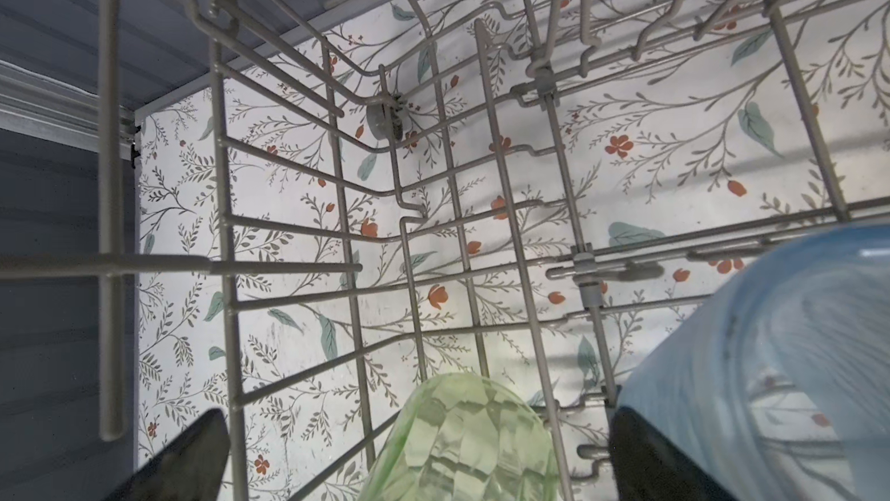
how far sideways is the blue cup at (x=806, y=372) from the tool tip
It's 6.8cm to the right.
